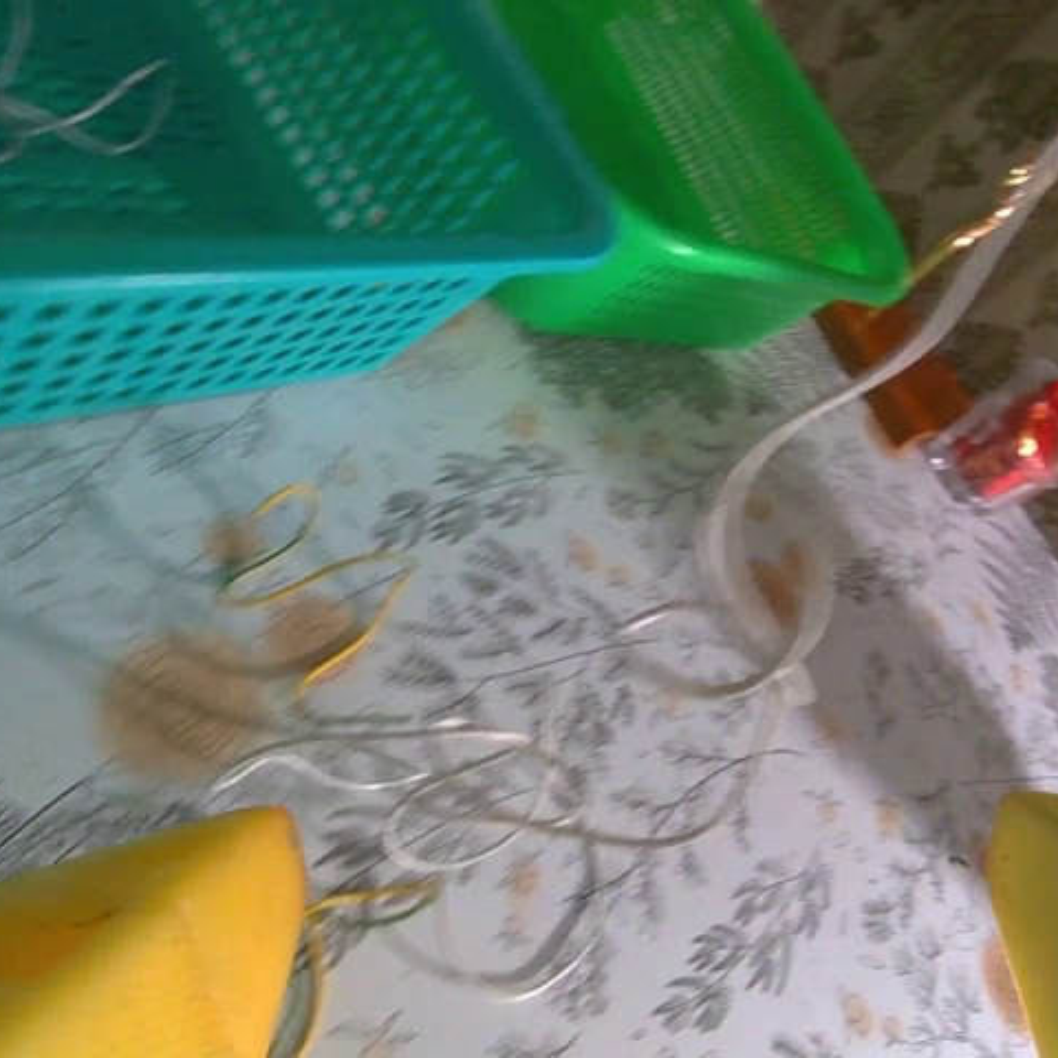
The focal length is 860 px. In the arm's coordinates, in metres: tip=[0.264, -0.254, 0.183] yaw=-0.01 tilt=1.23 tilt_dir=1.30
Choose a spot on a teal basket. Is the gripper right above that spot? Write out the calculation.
Teal basket: at (360, 164)
Where the gripper would land: (226, 1053)
Gap right in the picture: about -0.045 m (as if seen from straight overhead; perspective puts the point's pixel right of the landing spot)
Gap up in the picture: about 0.282 m
Picture right, in the arm's axes = (cos(yaw), sin(yaw)) = (cos(-0.01), sin(-0.01)) = (1.000, -0.010)
Picture up, in the arm's axes = (-sin(yaw), cos(yaw)) = (0.010, 1.000)
Move = gap right * picture right + gap up * picture up = -0.045 * (1.000, -0.010) + 0.282 * (0.010, 1.000) = (-0.042, 0.282) m
Goal = tip + move = (0.264, -0.254) + (-0.042, 0.282) = (0.222, 0.028) m
Distance to move = sqrt((-0.042)^2 + 0.282^2) = 0.285 m
Lined up (within 0.02 m)? 0.285 >= 0.02, so no
